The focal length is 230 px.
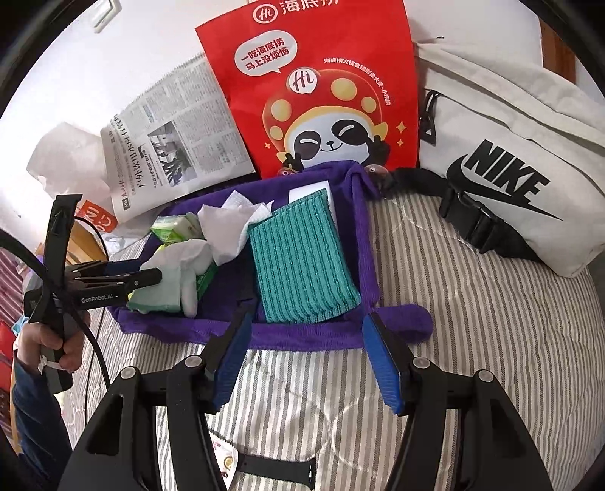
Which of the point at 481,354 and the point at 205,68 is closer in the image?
the point at 481,354

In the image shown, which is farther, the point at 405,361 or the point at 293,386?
the point at 293,386

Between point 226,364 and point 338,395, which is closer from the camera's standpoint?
point 226,364

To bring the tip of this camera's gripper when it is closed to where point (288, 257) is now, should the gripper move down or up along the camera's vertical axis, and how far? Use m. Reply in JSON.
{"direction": "up", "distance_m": 0.035}

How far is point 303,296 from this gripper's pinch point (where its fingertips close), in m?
0.063

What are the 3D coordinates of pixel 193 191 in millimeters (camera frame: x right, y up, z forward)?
(-186, 106, 337)

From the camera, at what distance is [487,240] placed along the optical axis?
18.6 centimetres

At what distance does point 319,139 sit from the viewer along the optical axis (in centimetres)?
26.0

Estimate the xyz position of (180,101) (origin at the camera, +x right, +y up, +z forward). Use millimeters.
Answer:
(-172, 211, 228)

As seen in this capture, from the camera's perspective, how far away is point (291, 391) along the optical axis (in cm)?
17.6

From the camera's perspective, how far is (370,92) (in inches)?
7.96

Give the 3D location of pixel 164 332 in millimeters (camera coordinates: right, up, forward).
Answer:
(-164, -87, 220)

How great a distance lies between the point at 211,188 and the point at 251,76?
0.189 meters

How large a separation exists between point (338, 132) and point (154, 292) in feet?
0.933

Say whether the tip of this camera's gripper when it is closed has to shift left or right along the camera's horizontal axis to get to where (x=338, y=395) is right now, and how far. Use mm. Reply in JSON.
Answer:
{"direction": "right", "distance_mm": 24}

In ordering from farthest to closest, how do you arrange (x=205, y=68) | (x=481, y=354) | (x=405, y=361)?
(x=205, y=68), (x=481, y=354), (x=405, y=361)

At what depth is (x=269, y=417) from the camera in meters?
0.165

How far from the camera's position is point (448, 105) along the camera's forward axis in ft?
0.582

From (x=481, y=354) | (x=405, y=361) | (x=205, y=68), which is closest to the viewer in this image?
(x=405, y=361)

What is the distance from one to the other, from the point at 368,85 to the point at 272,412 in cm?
33.7

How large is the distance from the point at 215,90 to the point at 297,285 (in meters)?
0.258

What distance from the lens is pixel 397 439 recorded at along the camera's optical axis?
128mm

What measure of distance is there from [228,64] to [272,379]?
0.340 metres

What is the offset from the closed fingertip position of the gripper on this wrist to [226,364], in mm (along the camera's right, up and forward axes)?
(-31, -4, -53)

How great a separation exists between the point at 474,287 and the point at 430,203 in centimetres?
12.2

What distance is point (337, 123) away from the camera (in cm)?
24.0

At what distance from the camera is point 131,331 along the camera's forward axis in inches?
9.99
